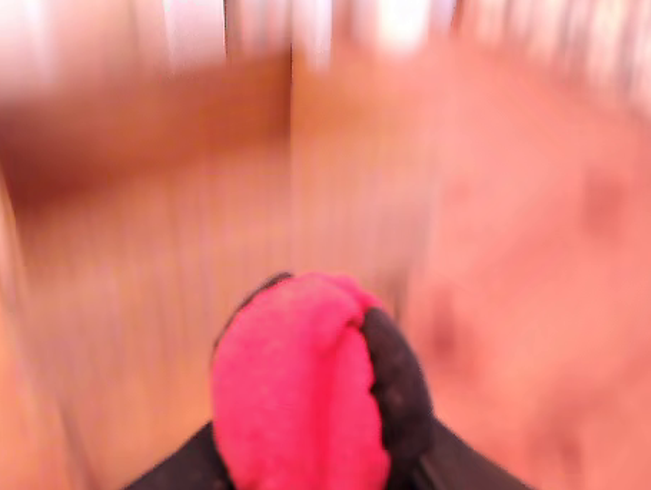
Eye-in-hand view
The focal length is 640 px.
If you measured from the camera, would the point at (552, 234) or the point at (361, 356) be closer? The point at (361, 356).
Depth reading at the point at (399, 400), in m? 0.090 meters.
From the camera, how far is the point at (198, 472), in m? 0.087 meters.
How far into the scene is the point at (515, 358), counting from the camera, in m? 0.401 meters.
